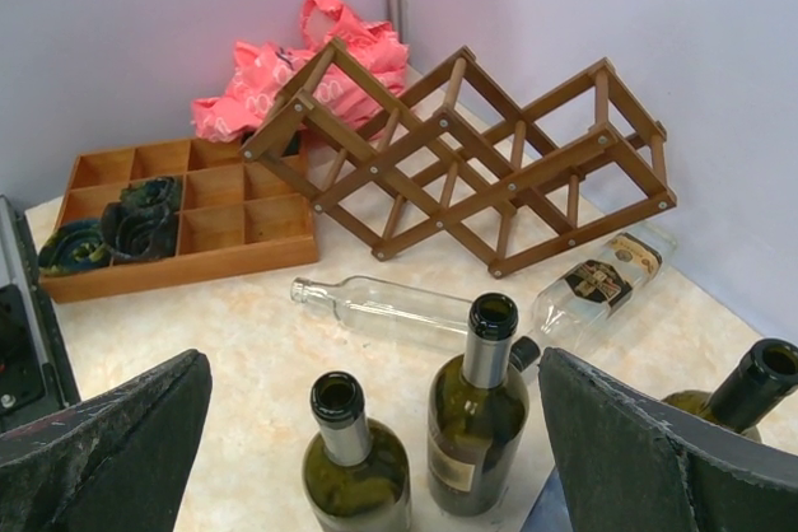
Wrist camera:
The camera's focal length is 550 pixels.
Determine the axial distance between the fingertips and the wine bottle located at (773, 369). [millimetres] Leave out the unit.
77
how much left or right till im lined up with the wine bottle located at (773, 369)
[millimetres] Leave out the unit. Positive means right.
216
